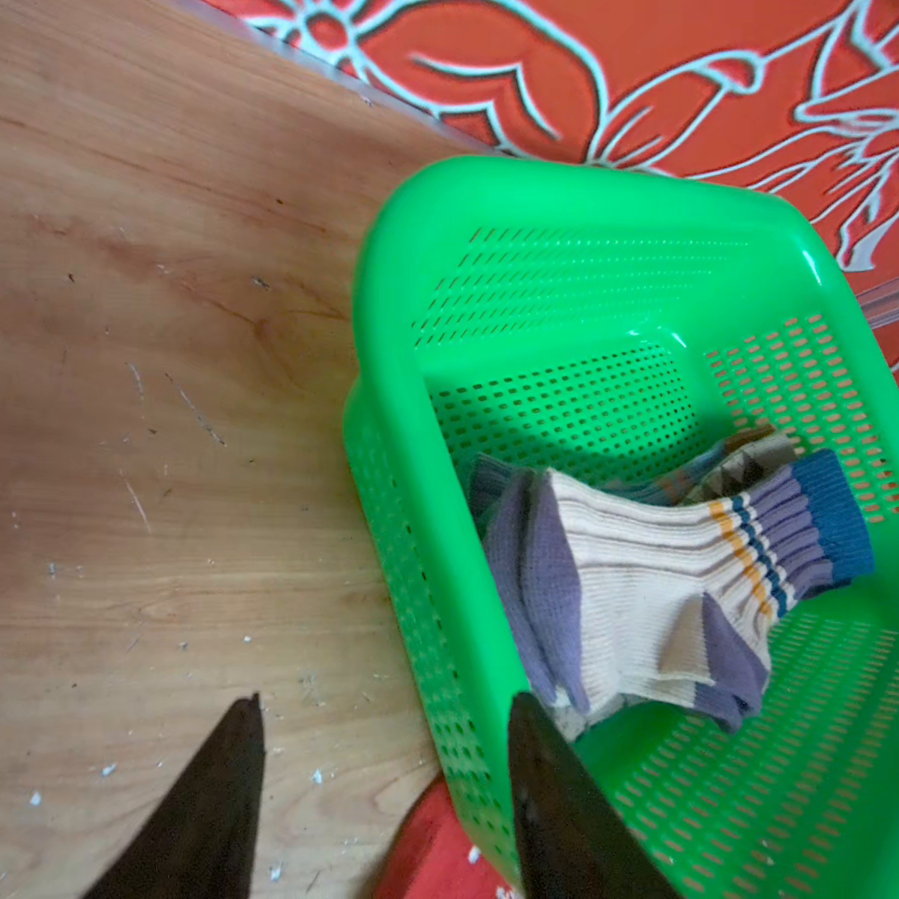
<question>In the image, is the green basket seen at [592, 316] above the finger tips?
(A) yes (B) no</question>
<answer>A</answer>
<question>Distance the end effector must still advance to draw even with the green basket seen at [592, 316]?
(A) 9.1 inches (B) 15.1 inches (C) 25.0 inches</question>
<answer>A</answer>
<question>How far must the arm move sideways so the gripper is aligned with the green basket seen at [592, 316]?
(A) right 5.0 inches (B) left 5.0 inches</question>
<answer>A</answer>
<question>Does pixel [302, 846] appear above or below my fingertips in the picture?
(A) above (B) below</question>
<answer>B</answer>
